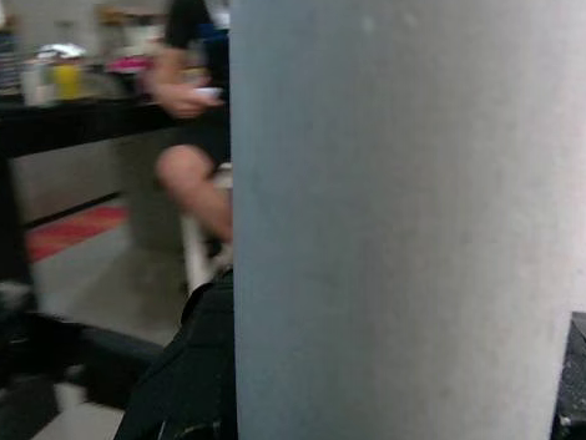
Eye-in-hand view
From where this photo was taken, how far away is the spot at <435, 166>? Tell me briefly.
The spot at <435, 166> sits about 1.9 inches away.

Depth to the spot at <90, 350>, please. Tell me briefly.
6.4 inches from the camera.

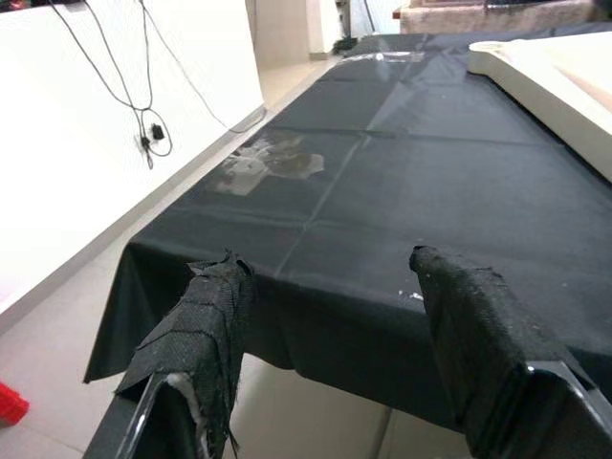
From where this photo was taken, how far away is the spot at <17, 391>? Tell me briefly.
The spot at <17, 391> sits about 38.4 inches away.

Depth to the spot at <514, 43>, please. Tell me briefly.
20.5 inches from the camera.

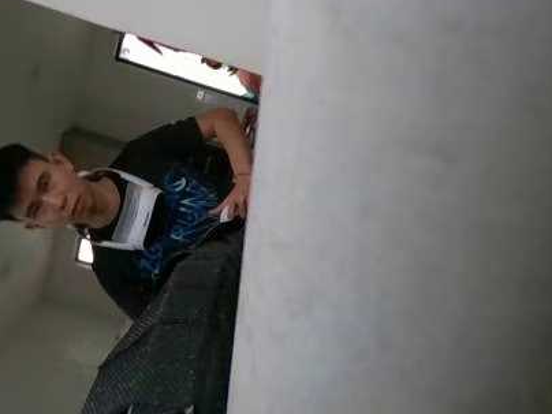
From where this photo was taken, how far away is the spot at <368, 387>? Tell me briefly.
The spot at <368, 387> sits about 2.1 inches away.

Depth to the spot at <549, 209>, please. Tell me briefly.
2.0 inches from the camera.

